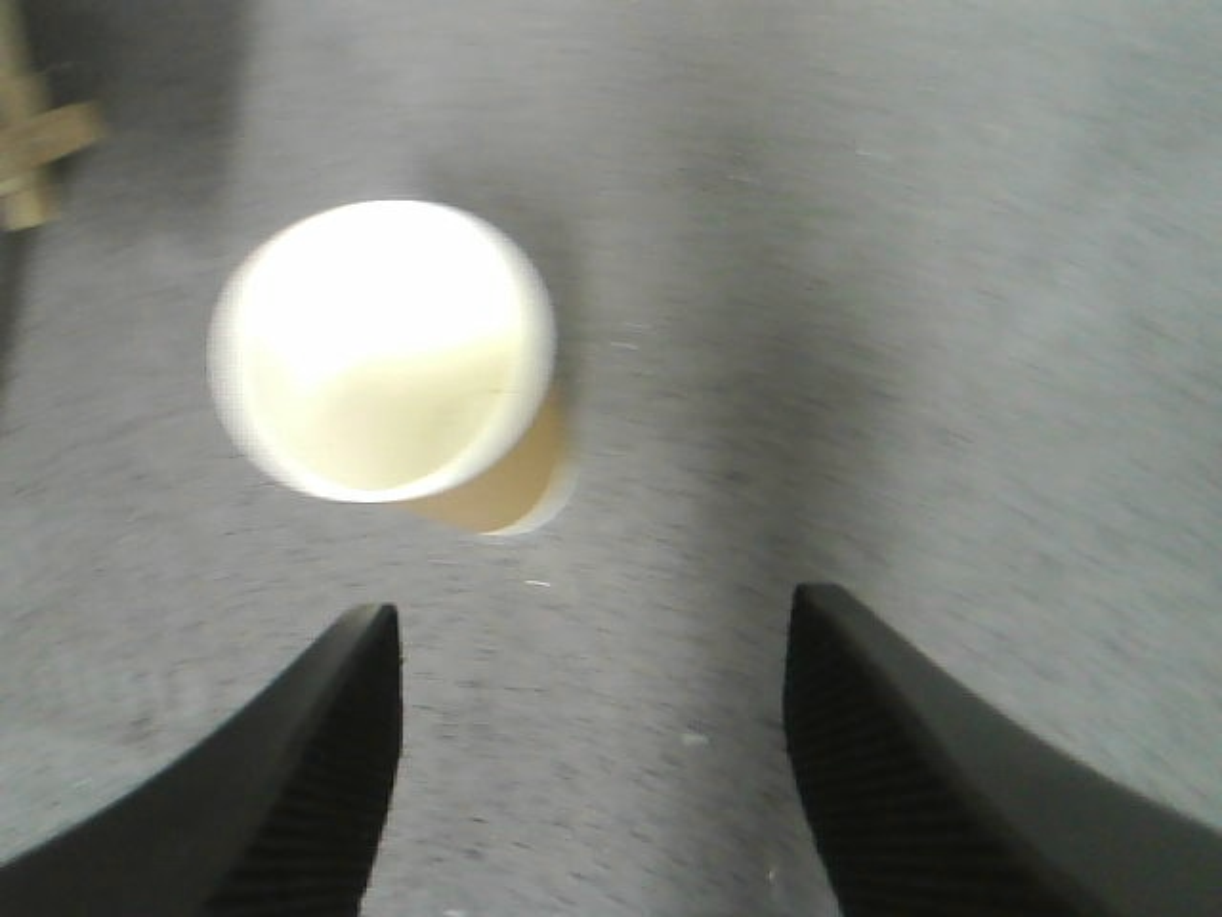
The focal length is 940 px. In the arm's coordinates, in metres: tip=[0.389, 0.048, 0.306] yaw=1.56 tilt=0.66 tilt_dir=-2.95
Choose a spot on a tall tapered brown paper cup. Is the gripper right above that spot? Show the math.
Tall tapered brown paper cup: pixel (384, 335)
Where the gripper would land: (672, 663)
Gap right in the picture ≈ -0.082 m
Gap up in the picture ≈ 0.096 m
Picture right, in the arm's axes = (cos(yaw), sin(yaw)) = (cos(1.56), sin(1.56)) = (0.011, 1.000)
Picture up, in the arm's axes = (-sin(yaw), cos(yaw)) = (-1.000, 0.011)
Move = gap right × picture right + gap up × picture up = -0.082 × (0.011, 1.000) + 0.096 × (-1.000, 0.011) = (-0.097, -0.081) m
Target = tip + move = (0.389, 0.048) + (-0.097, -0.081) = (0.292, -0.033) m
Distance to move = √((-0.097)² + (-0.081)²) = 0.126 m
Lined up (within 0.02 m)? 0.126 ≥ 0.02, so no
